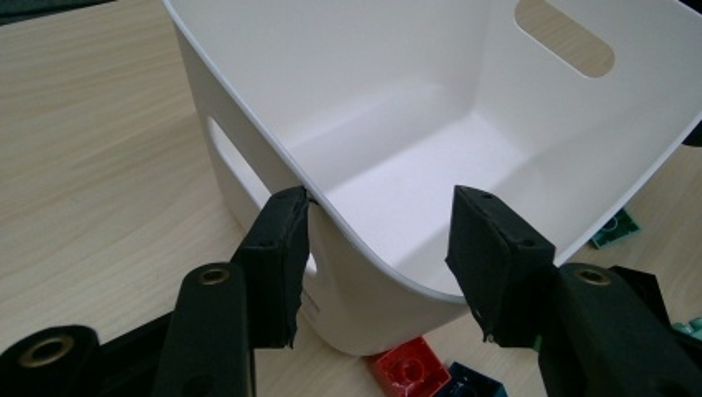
point column 457, row 333 depth (from camera): 235 mm.
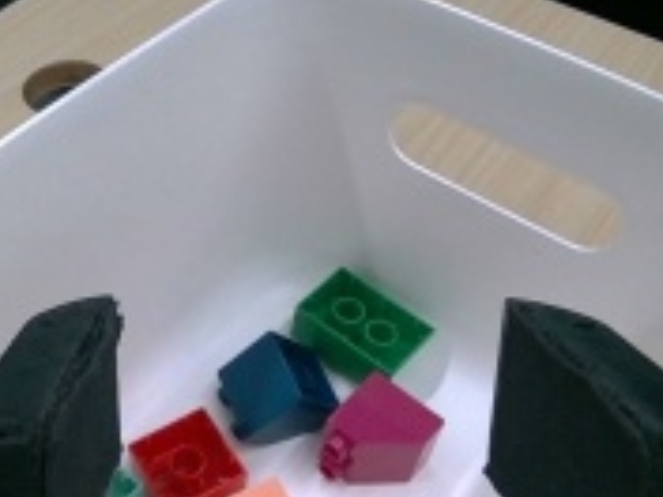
point column 145, row 284 depth (from camera): 287 mm.
